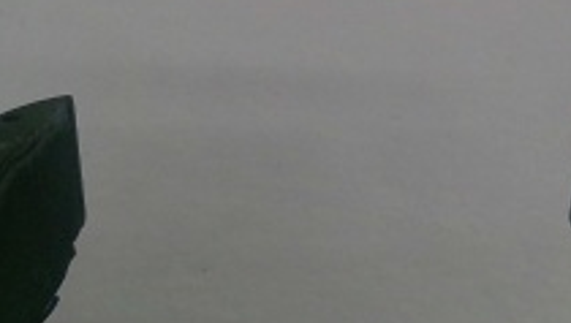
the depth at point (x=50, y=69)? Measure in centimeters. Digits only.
16.9
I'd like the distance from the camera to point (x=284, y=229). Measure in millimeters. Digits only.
153
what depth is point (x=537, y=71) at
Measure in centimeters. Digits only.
19.6
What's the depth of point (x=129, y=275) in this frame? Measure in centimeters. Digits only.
14.1
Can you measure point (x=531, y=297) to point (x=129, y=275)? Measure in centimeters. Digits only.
10.0
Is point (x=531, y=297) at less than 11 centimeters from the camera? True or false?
false
